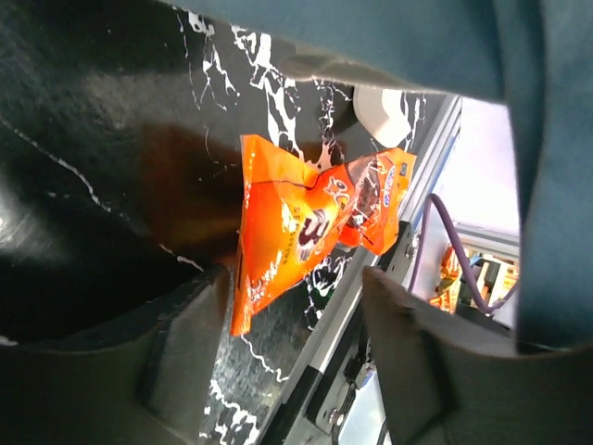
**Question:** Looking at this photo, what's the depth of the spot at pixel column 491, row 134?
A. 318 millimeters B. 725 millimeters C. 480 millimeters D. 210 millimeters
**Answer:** C.

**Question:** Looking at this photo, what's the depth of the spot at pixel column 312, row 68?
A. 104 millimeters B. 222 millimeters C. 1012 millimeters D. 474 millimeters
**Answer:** A.

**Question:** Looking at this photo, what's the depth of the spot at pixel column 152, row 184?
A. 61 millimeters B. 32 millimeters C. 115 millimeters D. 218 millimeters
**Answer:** C.

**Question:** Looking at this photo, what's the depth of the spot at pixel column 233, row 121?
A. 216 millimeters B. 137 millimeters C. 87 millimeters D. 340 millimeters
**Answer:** B.

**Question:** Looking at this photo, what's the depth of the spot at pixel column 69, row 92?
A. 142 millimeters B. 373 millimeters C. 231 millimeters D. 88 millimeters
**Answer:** D.

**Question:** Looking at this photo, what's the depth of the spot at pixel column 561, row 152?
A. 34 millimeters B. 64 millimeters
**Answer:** B.

